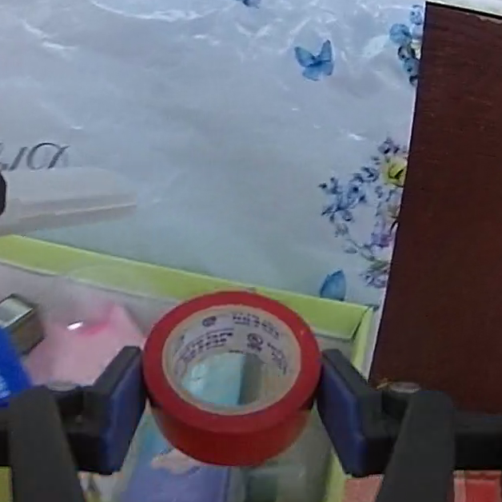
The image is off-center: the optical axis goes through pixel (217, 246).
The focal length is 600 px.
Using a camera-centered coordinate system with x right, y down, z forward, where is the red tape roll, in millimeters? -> (0, 25, 143)
